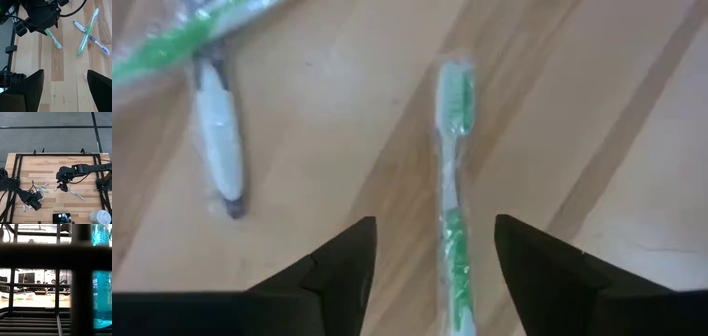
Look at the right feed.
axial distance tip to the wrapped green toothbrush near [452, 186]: 3.8 cm
